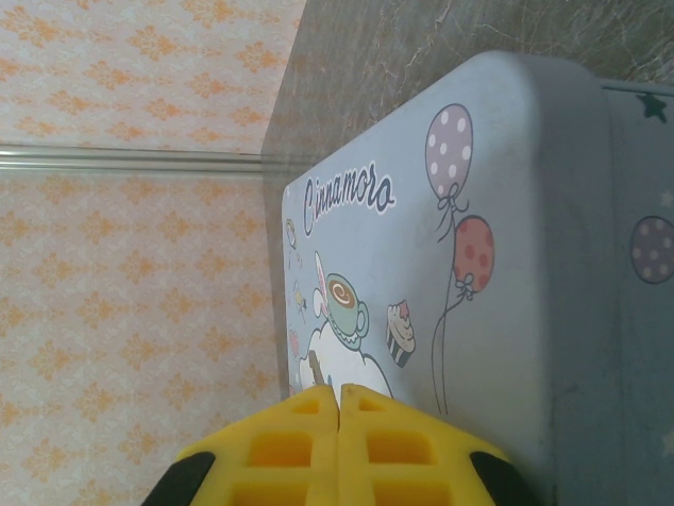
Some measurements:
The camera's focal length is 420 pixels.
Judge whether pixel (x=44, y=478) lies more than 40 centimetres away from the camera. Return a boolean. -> true
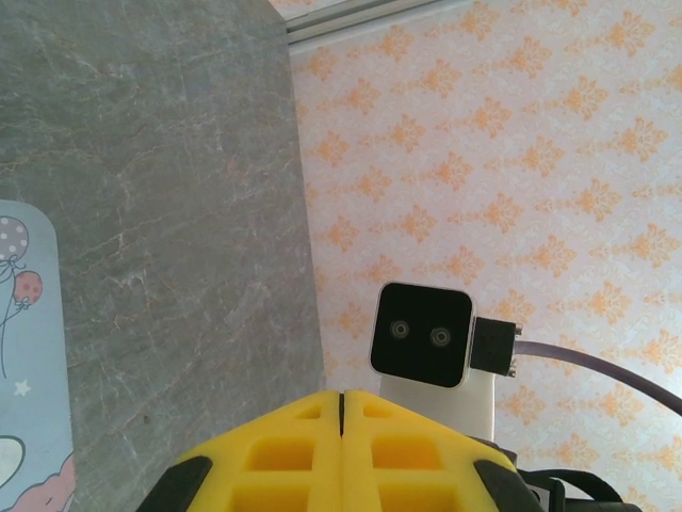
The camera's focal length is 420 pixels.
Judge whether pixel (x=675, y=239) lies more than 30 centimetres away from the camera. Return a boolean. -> true
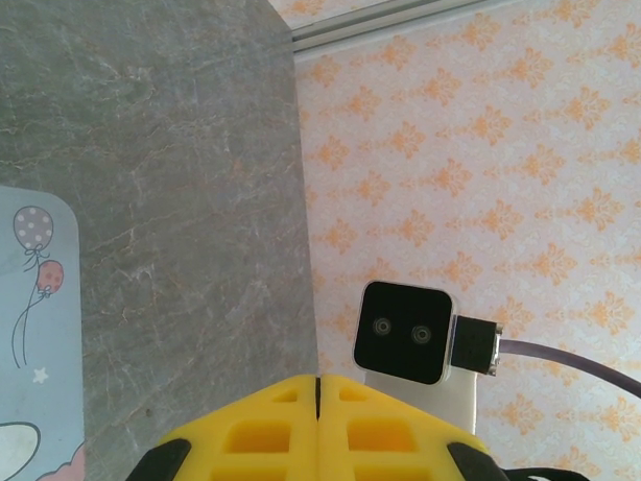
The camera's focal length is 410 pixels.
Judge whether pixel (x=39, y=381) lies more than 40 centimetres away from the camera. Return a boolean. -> false
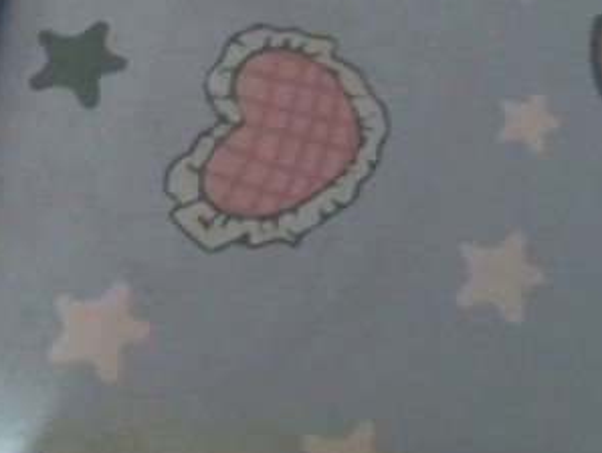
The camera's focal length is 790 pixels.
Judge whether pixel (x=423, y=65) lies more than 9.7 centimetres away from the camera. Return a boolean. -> false
